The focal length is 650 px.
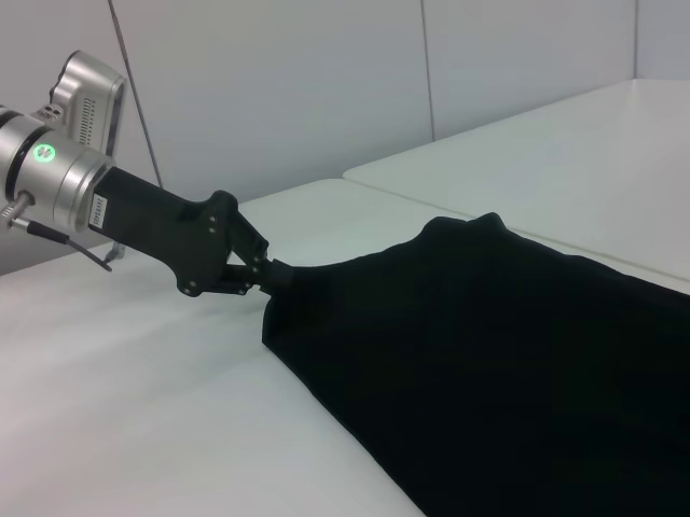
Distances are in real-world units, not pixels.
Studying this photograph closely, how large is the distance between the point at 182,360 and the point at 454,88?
648 mm

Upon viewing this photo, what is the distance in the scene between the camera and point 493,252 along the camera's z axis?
547mm

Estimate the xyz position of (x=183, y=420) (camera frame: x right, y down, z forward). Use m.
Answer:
(-0.100, 0.095, 0.390)

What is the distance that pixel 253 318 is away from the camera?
505 millimetres

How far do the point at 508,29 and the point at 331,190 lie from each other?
15.56 inches

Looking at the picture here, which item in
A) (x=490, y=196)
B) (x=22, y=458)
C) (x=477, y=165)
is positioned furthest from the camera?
(x=477, y=165)

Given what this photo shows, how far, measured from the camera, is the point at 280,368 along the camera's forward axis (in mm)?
428

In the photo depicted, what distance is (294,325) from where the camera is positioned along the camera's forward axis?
0.470 m

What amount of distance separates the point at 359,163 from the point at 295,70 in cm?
15.8

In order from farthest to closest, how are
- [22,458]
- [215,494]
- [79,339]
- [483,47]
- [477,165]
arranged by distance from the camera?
[483,47] > [477,165] > [79,339] > [22,458] > [215,494]

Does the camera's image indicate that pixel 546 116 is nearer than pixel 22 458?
No

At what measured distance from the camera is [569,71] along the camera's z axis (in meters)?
1.044

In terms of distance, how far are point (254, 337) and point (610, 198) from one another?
37.1 cm

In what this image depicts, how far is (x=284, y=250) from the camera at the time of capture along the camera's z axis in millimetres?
633

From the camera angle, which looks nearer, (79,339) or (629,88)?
(79,339)

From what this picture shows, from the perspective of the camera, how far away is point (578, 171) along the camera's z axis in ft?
2.351

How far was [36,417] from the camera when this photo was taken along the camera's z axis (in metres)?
0.420

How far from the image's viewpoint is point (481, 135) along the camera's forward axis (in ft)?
3.087

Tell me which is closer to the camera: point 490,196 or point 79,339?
point 79,339

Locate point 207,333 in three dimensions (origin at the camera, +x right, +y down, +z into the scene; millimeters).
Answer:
(-108, 55, 493)

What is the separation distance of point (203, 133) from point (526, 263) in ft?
1.500

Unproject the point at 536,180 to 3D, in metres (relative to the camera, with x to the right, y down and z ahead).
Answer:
(0.201, -0.087, 0.714)

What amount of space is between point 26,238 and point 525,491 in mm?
644
